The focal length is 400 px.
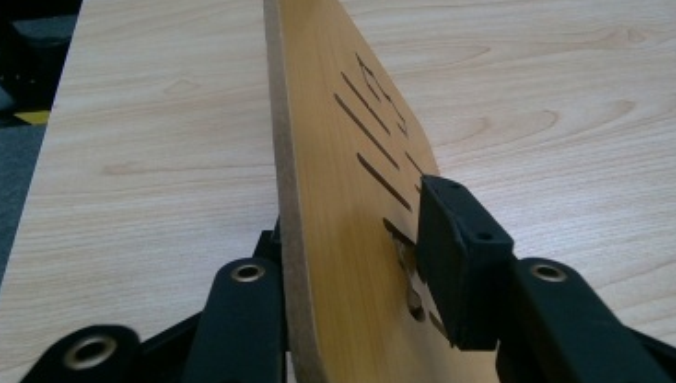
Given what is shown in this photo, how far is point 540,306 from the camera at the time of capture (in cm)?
6.3

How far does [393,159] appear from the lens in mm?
154

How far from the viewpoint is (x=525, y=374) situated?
69 mm

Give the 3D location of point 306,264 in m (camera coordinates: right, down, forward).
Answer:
(-0.005, 0.012, 0.067)

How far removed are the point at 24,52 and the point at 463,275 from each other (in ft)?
4.499

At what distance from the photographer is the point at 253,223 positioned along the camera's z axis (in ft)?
0.638

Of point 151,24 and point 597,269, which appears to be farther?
point 151,24

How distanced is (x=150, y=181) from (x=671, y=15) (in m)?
0.366

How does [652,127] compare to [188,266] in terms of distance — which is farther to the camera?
[652,127]

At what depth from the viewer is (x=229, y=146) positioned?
8.63 inches

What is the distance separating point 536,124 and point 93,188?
0.805 feet

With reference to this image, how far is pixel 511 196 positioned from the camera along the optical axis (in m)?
0.205

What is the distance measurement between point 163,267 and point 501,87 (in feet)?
0.710

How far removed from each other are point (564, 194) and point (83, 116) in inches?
10.60

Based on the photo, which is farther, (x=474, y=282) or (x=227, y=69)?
(x=227, y=69)

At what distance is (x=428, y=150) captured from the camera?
0.700 ft

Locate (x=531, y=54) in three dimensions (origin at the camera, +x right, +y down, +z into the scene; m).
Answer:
(0.127, -0.090, 0.263)

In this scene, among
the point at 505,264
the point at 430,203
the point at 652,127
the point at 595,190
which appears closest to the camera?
the point at 505,264

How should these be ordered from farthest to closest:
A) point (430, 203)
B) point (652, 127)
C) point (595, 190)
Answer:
point (652, 127)
point (595, 190)
point (430, 203)

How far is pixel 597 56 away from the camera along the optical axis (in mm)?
263

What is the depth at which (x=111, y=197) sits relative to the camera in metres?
0.201

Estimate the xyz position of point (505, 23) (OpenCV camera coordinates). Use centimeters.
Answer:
(11.8, -11.8, 27.9)

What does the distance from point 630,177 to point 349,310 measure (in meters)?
0.210
